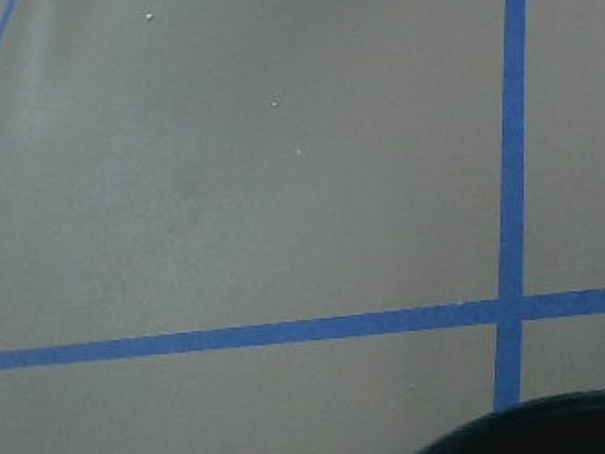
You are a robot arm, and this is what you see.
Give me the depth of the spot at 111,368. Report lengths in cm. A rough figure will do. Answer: Its depth is about 42 cm.
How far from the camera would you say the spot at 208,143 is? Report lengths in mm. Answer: The camera is 459 mm from the spot at 208,143.
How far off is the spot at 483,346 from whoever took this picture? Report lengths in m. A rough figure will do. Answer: About 0.31 m from the camera.
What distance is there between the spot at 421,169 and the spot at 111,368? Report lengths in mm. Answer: Somewhere around 181 mm.
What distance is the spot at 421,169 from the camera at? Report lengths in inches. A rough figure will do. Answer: Estimated at 15 in.
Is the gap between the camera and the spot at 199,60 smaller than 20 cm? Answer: No
